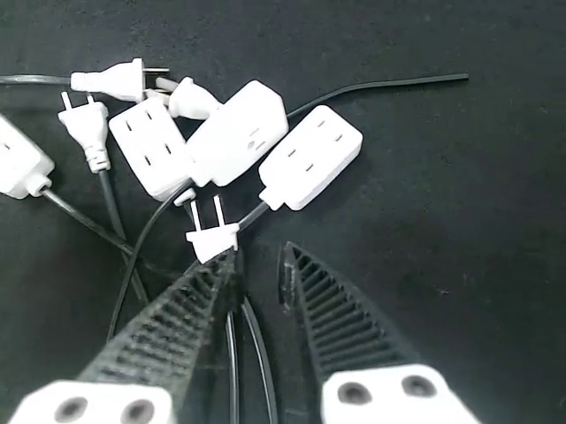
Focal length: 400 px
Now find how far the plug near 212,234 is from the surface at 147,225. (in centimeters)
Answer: 4.0 cm or so.
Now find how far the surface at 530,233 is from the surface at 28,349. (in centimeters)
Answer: 25.4 cm or so.
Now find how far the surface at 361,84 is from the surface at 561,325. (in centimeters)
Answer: 15.1 cm or so.
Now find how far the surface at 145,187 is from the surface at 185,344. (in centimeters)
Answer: 12.9 cm or so.
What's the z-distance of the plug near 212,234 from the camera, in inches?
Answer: Estimated at 7.5 in.
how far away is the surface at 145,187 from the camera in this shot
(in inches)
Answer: Close to 8.1 in.
